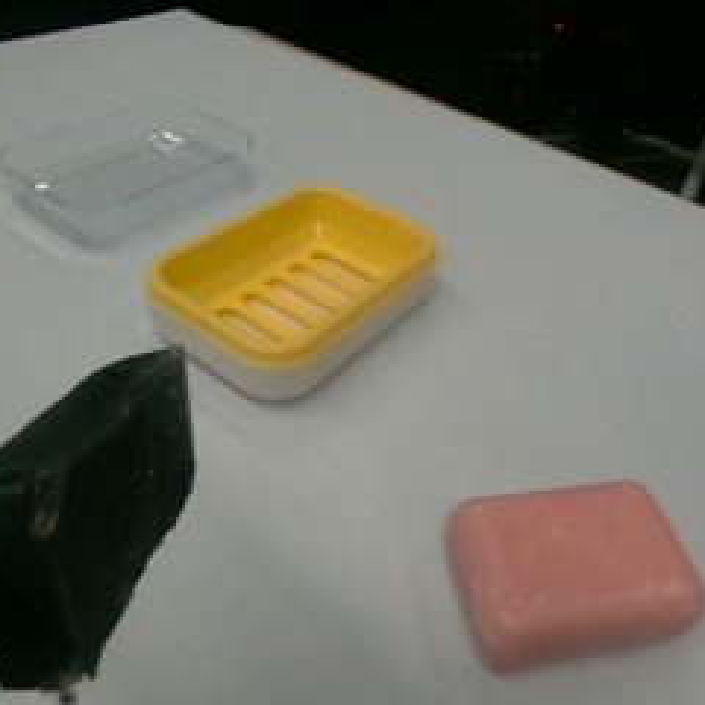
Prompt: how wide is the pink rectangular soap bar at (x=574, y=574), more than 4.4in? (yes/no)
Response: no

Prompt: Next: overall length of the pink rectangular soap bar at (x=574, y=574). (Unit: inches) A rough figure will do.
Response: 3

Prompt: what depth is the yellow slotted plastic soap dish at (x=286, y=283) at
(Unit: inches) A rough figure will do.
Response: 13

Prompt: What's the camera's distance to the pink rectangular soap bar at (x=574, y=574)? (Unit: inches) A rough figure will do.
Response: 8

